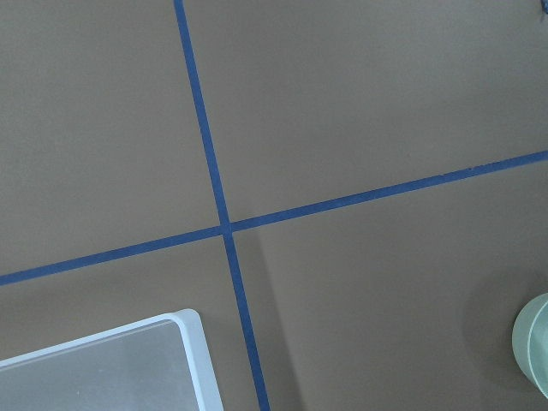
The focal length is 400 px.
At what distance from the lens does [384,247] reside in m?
0.414

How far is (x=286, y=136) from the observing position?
1.397 ft

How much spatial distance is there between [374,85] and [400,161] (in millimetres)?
88

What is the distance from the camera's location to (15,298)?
1.329 ft

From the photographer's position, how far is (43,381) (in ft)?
1.297

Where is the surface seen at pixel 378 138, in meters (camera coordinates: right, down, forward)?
(0.111, -0.074, 0.426)

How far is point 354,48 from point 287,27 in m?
0.077

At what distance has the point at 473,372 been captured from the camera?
1.315 ft

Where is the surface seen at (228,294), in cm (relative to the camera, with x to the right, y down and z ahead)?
(-4.7, 8.8, 40.8)

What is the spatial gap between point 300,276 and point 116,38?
32.6 cm

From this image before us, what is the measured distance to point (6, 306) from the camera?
0.404 m

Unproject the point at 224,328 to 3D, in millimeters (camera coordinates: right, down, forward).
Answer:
(-50, 122, 404)

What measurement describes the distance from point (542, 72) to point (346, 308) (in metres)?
0.336

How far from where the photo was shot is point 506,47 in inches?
17.24

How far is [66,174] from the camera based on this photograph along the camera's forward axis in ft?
1.377

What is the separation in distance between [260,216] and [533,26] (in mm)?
370

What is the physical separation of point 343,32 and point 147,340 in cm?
38.6

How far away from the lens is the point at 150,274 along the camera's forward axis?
1.342ft
